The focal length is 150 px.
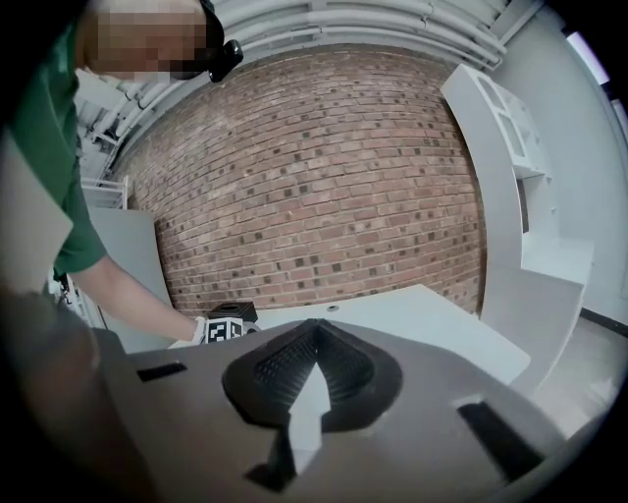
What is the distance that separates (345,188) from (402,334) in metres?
0.642

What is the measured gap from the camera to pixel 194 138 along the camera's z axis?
2.322ft

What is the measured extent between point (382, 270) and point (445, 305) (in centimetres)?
33.0

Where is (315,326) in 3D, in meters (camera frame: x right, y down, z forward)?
(0.000, 0.057, 0.098)

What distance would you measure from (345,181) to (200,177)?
0.862 m

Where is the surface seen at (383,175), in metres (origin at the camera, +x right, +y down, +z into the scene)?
(0.336, -0.356, 0.658)

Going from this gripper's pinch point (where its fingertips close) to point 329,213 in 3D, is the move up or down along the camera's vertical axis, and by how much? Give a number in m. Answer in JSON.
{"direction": "up", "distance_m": 0.213}

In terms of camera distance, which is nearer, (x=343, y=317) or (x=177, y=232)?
(x=343, y=317)

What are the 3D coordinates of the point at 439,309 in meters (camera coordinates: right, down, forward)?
(0.455, 0.232, 0.428)

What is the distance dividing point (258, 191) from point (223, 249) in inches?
14.93

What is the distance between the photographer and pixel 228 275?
77.3 cm

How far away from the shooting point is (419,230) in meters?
0.671

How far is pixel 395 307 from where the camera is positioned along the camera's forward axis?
545 mm

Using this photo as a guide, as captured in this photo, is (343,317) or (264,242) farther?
(264,242)

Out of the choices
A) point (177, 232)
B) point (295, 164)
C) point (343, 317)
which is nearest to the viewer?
point (343, 317)

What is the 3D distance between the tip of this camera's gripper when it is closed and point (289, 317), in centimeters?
62.1

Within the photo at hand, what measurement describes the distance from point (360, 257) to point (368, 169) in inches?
17.31

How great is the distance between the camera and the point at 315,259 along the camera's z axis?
72.5cm

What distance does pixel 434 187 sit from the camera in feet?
2.095

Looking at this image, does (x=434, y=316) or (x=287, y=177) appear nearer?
(x=434, y=316)

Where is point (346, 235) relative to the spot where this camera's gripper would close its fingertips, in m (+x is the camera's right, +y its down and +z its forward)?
(0.158, -0.110, 0.596)

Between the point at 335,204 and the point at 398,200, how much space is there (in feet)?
1.060

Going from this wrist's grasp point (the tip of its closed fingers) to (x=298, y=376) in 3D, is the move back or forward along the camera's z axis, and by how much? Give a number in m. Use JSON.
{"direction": "back", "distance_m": 0.026}

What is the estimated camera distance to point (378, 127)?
0.628 meters

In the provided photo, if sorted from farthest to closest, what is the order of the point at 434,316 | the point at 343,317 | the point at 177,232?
1. the point at 177,232
2. the point at 343,317
3. the point at 434,316

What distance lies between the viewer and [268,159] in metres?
0.691

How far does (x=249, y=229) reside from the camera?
2.413 ft
